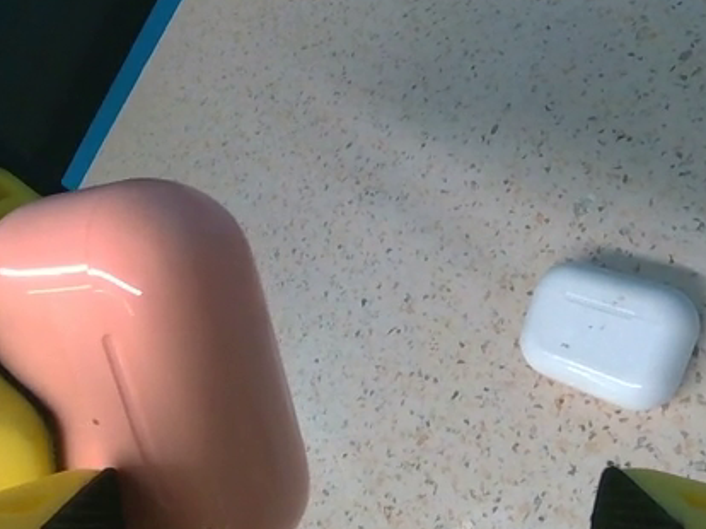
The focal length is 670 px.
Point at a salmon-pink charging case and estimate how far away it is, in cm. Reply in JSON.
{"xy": [118, 290], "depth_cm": 8.0}
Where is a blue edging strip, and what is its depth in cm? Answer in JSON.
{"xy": [121, 86], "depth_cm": 64.5}
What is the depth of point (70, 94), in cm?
65.0
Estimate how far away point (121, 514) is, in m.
0.092
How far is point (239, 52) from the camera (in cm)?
49.7
